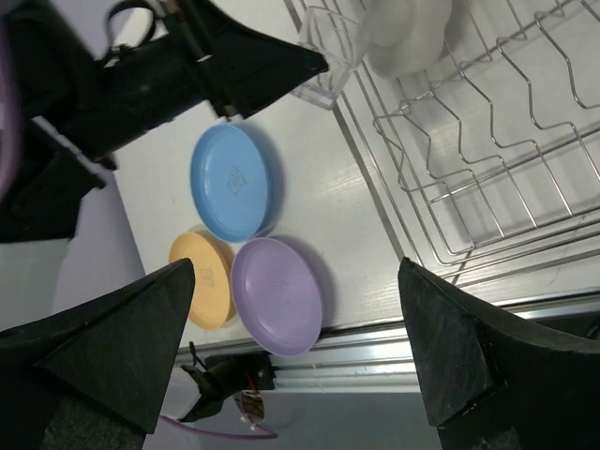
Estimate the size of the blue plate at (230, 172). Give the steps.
Physical size ≈ 19.7 cm
Edges: (221, 125), (239, 241)
Size in the image = √((239 − 221)² + (241 − 125)²) = 117 px
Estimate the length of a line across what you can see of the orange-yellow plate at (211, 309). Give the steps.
Physical size ≈ 18.7 cm
Edges: (190, 233), (221, 324)
Size in the image = √((221 − 190)² + (324 − 233)²) = 96 px
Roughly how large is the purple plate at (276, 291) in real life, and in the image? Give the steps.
Physical size ≈ 19.6 cm
Edges: (249, 241), (304, 351)
Size in the image = √((304 − 249)² + (351 − 241)²) = 123 px
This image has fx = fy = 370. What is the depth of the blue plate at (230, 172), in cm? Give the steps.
Distance from the camera = focal length × physical size / size in the image = 370 × 19.7 / 117 = 62.3 cm
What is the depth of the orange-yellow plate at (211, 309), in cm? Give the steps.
Distance from the camera = focal length × physical size / size in the image = 370 × 18.7 / 96 = 72.1 cm
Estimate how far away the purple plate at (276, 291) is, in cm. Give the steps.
Distance from the camera = focal length × physical size / size in the image = 370 × 19.6 / 123 = 59.0 cm
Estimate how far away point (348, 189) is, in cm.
49.9
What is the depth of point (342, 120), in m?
0.485
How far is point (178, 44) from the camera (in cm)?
26.2
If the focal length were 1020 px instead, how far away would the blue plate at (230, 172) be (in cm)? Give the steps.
Distance from the camera = focal length × physical size / size in the image = 1020 × 19.7 / 117 = 171.7 cm
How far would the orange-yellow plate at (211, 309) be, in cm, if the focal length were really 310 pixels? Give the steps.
Distance from the camera = focal length × physical size / size in the image = 310 × 18.7 / 96 = 60.4 cm
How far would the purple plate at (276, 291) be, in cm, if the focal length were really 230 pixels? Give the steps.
Distance from the camera = focal length × physical size / size in the image = 230 × 19.6 / 123 = 36.7 cm
